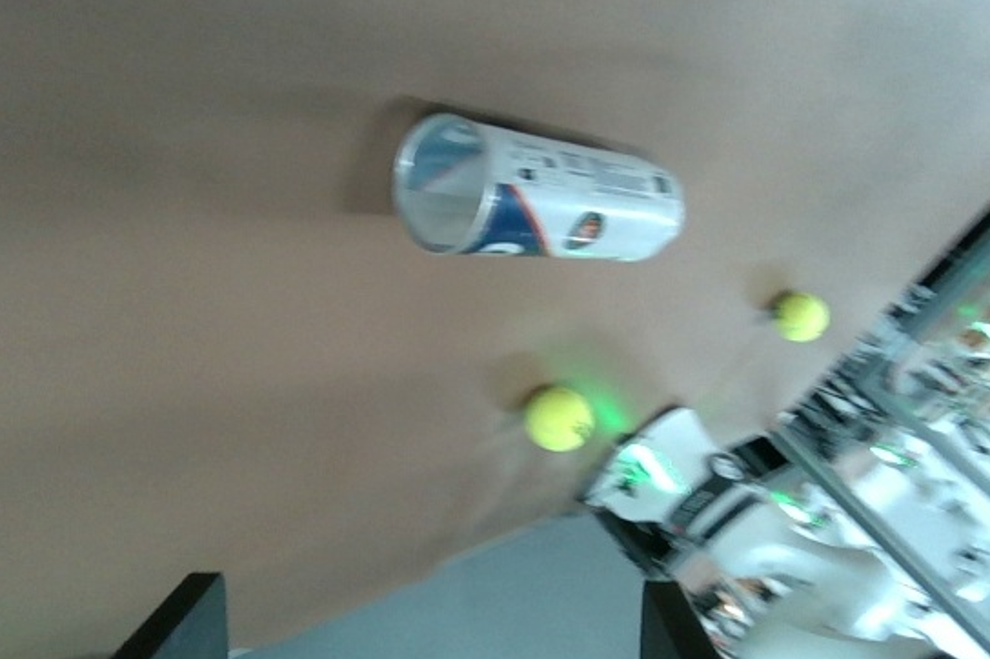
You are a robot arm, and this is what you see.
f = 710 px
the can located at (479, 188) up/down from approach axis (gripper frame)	Up by 5.3 in.
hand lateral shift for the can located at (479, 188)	Right by 0.4 in.
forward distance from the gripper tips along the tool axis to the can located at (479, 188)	9.7 in.
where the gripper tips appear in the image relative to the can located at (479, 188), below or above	Below.
